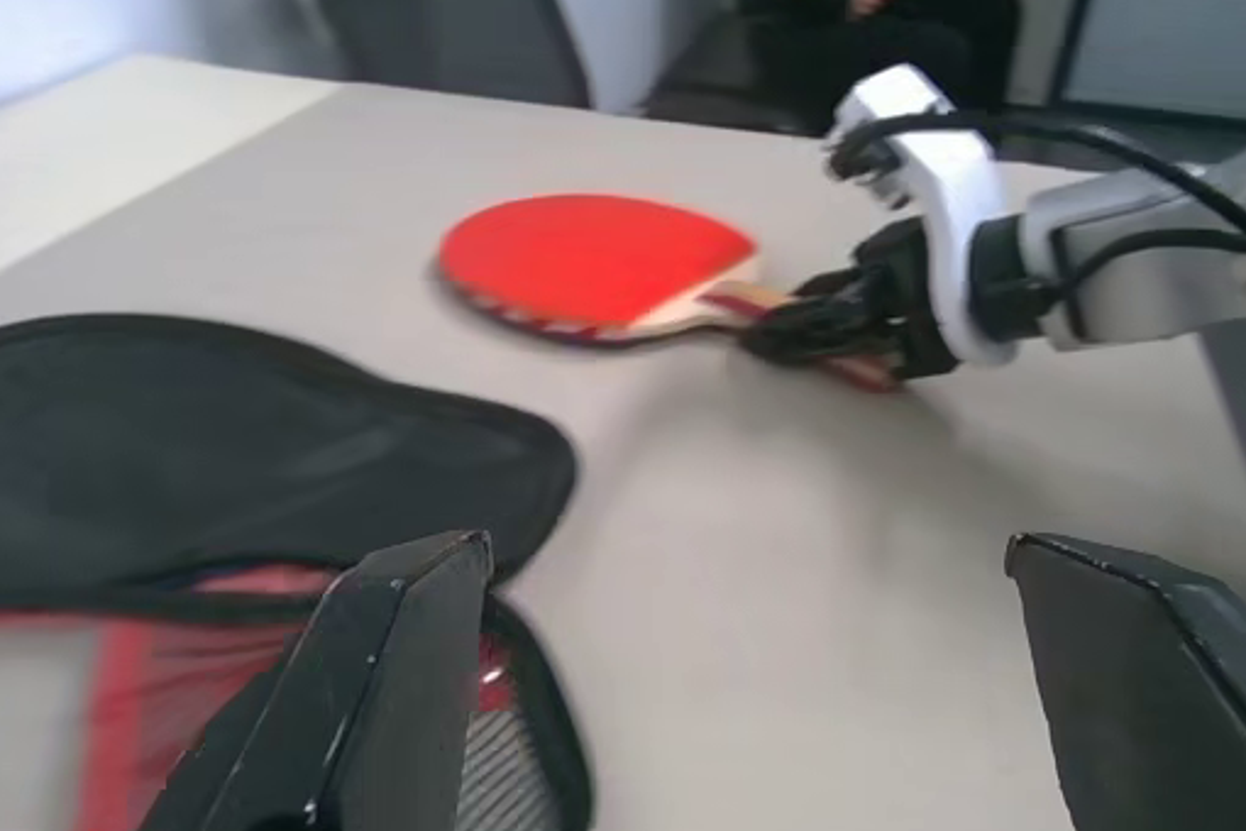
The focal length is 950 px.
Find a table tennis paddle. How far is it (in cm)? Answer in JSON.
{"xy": [660, 279], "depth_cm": 51.3}
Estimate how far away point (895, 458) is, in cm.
40.6
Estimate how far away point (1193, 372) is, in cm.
46.3
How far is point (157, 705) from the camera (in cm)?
28.8
